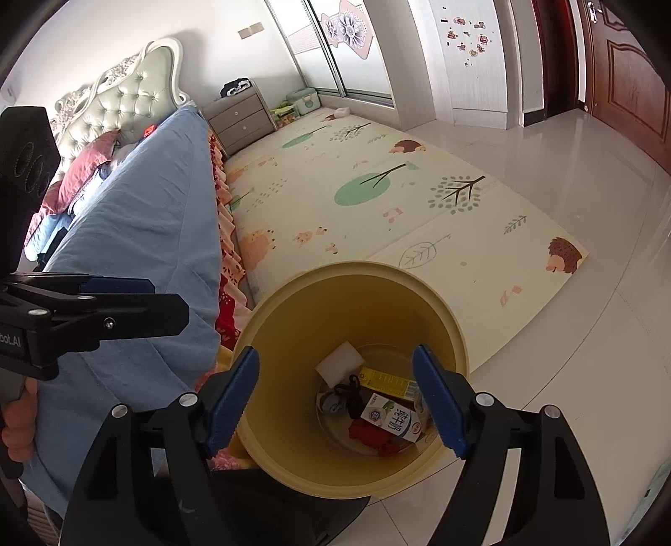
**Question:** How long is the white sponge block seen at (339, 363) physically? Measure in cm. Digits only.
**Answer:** 8.4

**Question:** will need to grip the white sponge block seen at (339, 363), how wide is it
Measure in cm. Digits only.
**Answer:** 5.4

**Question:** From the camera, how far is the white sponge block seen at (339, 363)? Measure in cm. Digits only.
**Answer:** 46.8

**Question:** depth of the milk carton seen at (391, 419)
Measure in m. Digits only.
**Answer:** 0.403

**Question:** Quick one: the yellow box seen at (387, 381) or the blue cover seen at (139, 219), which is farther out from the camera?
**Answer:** yellow box

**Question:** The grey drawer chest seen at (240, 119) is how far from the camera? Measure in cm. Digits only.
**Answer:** 145.2

